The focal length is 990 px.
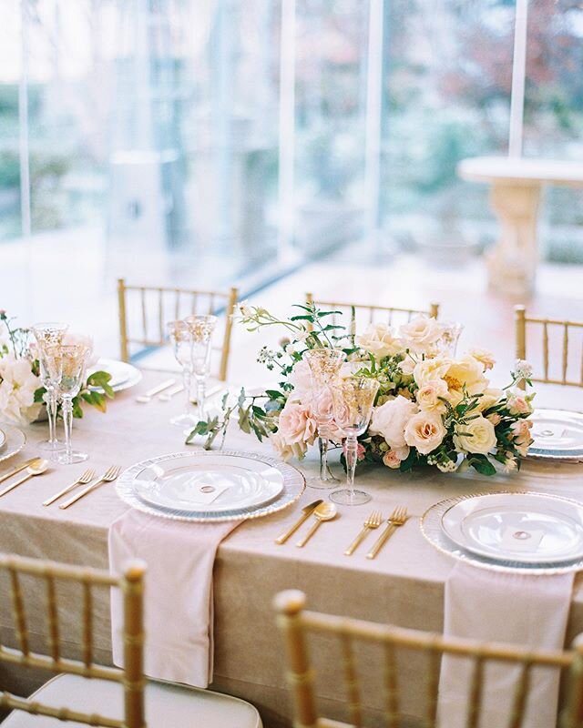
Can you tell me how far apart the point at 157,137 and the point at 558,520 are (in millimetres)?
3922

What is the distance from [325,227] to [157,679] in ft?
21.0

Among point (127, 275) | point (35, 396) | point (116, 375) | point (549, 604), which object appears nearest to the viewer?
point (549, 604)

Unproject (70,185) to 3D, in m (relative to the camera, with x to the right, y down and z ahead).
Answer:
(-0.96, -0.78, 4.29)

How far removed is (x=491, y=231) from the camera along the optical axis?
772 cm

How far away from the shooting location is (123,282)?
2.87 meters

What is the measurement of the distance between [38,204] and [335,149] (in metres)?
4.09

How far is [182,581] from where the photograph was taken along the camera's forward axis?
5.19ft

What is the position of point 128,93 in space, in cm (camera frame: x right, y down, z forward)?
(-78, -130, 472)

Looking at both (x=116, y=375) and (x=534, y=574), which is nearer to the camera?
(x=534, y=574)

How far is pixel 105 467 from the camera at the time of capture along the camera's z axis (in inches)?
75.6

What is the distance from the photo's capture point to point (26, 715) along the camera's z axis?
61.3 inches

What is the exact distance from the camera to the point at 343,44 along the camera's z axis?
24.6ft

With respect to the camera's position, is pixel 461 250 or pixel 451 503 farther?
pixel 461 250

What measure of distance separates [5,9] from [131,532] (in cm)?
271

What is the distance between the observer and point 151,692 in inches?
64.1

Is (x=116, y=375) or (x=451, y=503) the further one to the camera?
(x=116, y=375)

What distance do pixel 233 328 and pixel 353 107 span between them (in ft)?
9.99

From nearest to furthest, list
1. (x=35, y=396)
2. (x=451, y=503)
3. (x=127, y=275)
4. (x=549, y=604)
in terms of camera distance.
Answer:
1. (x=549, y=604)
2. (x=451, y=503)
3. (x=35, y=396)
4. (x=127, y=275)

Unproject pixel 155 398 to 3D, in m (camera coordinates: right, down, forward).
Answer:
(-0.33, 0.08, 2.36)

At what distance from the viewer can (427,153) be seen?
305 inches

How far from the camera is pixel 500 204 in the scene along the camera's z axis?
6.67m

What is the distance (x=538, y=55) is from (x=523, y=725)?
6.52 m
